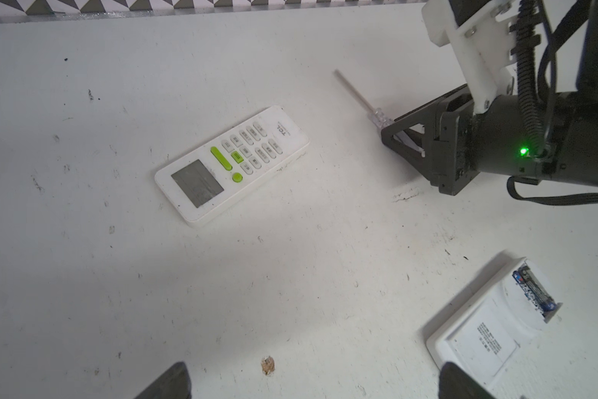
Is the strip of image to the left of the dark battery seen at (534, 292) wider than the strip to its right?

Yes

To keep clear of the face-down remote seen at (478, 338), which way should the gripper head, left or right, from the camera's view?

Left

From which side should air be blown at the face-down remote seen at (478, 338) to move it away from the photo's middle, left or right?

Left

